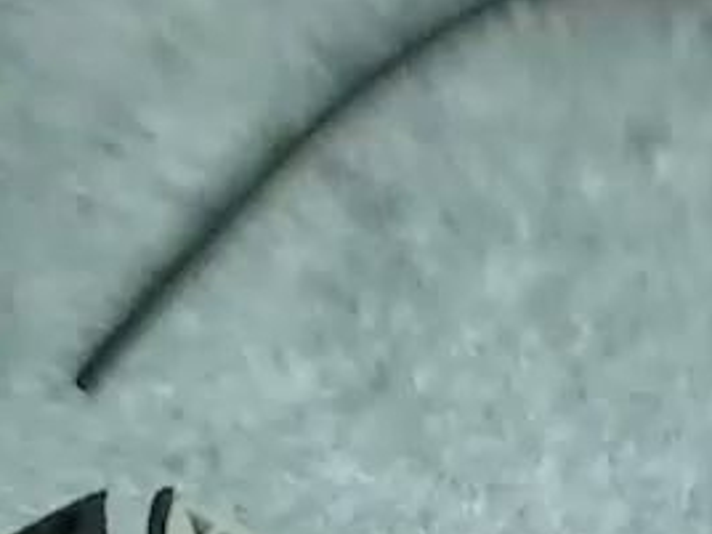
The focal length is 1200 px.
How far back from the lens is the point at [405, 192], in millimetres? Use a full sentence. From the viewpoint of this photo, the point at [405, 192] is 148 millimetres away.
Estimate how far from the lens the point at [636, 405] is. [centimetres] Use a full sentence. Measured from the camera, the point at [636, 405] is 15.0 centimetres away.
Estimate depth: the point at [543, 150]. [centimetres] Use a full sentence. The point at [543, 150] appears at a camera distance of 14.7 centimetres.
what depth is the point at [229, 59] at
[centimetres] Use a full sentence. The range from the camera to the point at [229, 59] is 14.7 centimetres.
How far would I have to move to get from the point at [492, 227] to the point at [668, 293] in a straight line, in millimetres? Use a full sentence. From the point at [492, 227] to the point at [668, 293] it is 21 millimetres.
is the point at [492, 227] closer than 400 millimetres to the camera Yes.
